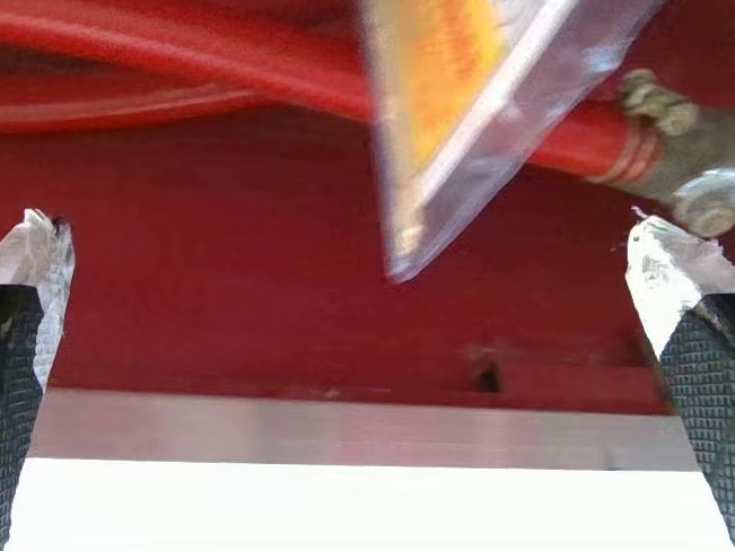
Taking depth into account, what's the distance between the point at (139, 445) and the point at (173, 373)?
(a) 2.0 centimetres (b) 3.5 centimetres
b
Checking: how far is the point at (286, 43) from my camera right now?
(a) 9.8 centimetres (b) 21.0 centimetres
b
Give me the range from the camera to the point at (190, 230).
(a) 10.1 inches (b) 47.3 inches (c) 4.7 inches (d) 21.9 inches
a
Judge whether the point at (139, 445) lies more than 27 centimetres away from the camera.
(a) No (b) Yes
a
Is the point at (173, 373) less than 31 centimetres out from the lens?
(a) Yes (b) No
a
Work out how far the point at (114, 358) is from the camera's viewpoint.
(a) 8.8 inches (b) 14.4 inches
a
